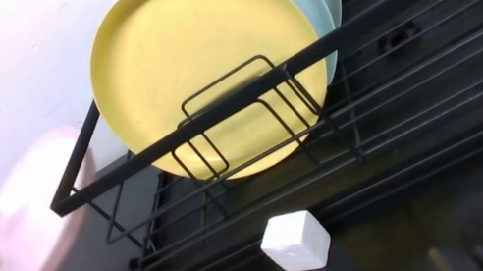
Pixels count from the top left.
the small white block at 295,241 width: 2.1 inches.
camera-nearest of the rack at 440,42 and the small white block at 295,241: The small white block.
